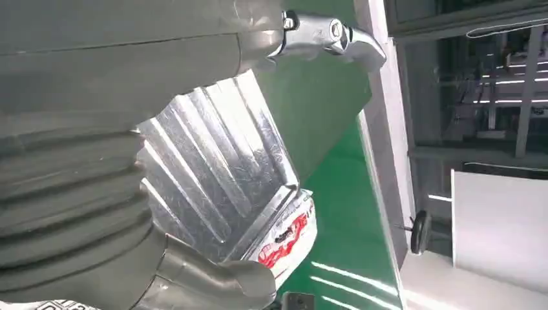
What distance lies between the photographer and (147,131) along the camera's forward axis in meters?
0.24
